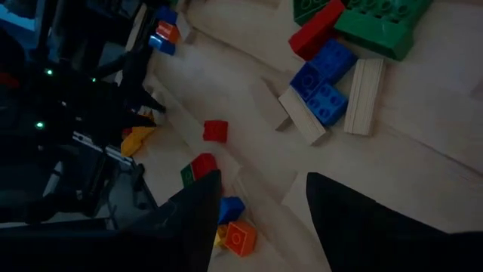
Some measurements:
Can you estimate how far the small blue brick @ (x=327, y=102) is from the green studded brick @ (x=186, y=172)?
246 millimeters

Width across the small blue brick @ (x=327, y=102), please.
36 millimeters

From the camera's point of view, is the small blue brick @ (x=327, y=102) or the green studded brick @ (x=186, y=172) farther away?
The green studded brick

